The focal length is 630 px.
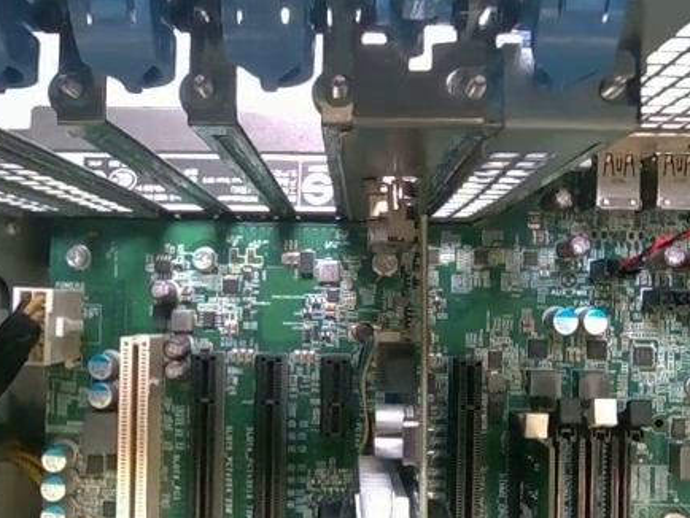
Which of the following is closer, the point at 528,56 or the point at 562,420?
the point at 528,56

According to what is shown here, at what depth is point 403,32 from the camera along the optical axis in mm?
92

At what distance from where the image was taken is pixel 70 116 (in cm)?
9.6

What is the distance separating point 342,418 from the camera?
19.6 centimetres

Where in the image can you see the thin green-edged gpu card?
[420, 374]

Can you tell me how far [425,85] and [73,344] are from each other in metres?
0.150

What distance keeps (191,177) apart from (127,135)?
0.040 meters

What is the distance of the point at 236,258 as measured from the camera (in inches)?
8.04

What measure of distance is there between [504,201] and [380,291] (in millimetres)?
56

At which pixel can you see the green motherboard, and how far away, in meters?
(286, 294), 0.203 meters

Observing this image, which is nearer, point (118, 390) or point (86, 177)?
point (86, 177)

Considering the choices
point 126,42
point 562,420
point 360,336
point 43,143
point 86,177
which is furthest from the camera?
point 360,336

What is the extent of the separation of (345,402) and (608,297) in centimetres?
9.1

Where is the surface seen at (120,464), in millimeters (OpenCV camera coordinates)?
(-68, 63, 186)

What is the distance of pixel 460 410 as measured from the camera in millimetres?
195

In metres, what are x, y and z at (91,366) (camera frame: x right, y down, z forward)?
(-0.080, 0.034, 0.195)

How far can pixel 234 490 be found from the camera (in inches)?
7.82

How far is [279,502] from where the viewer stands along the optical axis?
19.7 centimetres

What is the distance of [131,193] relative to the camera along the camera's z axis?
0.546 ft
